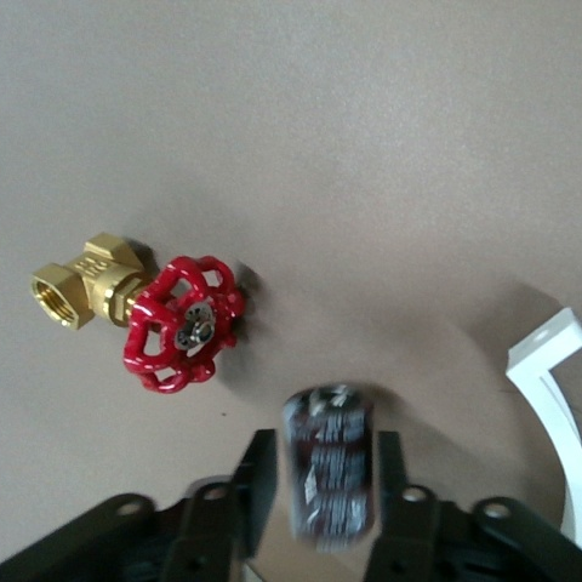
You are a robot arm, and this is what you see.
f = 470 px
Horizontal move in the image needed to bring the white curved clip @ column 561, row 336 to the red valve wheel @ column 193, row 321: left.
Carrying the white curved clip @ column 561, row 336 to the capacitor @ column 327, row 418 means a horizontal move to the left in the frame.
Sliding the red valve wheel @ column 193, row 321 over to the capacitor @ column 327, row 418 would move it in the image in this vertical direction: down.
